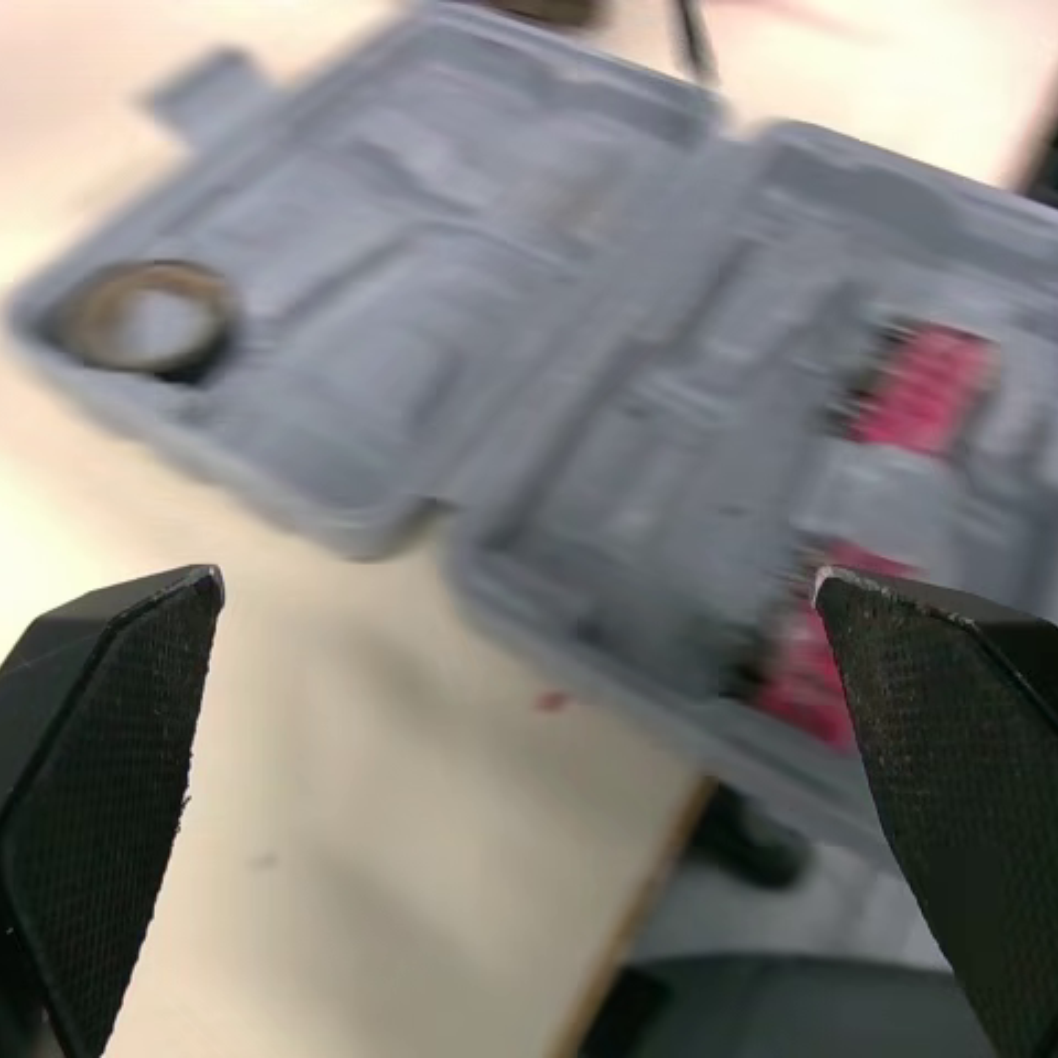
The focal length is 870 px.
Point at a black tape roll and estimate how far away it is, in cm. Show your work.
Location: (144, 318)
Edges: (65, 301), (232, 330)
Apparent size = sqrt((232 - 65)^2 + (330 - 301)^2) = 169 px
Physical size ≈ 4.6 cm
Depth = focal length * physical size / apparent size = 870 * 4.6 / 169 = 23.7 cm
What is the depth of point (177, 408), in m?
0.207
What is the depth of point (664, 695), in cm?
15.7
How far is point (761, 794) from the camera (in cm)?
14.9
